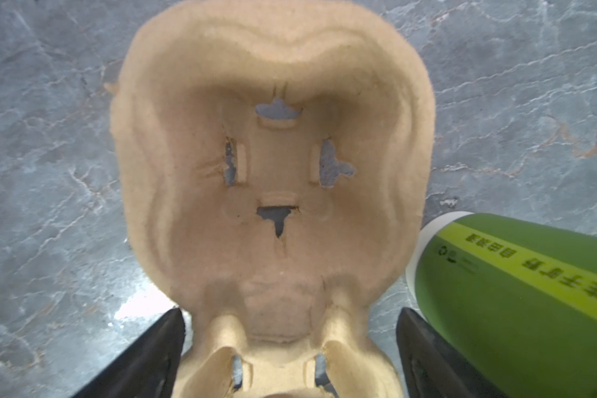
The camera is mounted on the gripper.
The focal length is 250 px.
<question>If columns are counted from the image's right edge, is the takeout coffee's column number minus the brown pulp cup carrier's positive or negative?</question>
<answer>negative</answer>
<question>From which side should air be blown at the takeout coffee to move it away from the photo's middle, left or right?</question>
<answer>left</answer>
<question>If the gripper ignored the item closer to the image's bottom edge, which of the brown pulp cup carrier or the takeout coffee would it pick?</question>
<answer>the brown pulp cup carrier</answer>
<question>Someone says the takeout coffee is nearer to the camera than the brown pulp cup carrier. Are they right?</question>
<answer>yes</answer>
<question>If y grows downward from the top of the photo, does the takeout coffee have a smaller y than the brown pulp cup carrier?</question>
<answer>no</answer>
